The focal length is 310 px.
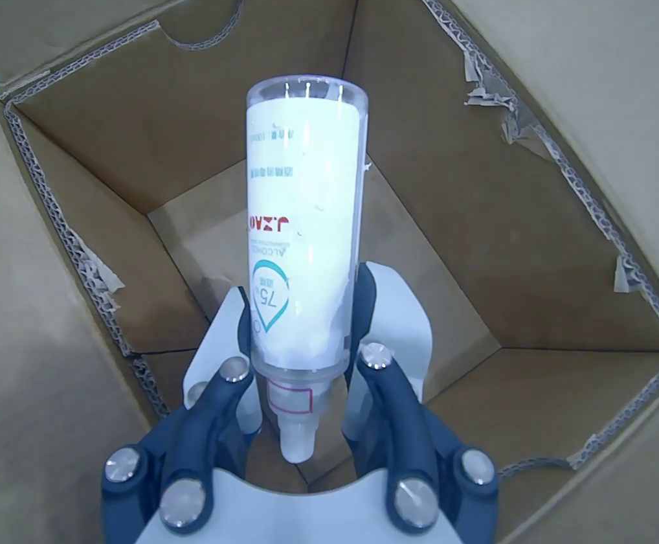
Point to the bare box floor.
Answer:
(194, 236)

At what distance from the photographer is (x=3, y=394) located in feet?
0.34

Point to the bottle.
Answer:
[300, 226]

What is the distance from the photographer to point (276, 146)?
9.1cm

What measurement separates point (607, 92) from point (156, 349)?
0.27 m

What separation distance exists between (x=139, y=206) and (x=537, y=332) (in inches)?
13.73

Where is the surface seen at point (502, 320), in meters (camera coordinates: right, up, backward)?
(0.151, -0.045, -0.278)

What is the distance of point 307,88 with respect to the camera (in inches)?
3.40

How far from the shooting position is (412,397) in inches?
3.16

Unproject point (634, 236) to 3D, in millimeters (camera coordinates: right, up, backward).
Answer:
(154, 18, -155)

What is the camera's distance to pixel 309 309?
0.343ft

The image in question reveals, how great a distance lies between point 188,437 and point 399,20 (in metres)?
0.25

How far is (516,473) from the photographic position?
0.17 metres

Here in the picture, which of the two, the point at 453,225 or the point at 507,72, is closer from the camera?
the point at 507,72

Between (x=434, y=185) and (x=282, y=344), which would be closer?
(x=282, y=344)

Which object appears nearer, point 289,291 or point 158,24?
point 289,291

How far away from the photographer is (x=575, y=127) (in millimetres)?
160

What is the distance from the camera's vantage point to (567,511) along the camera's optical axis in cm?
13.7

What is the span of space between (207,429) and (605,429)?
0.19 m
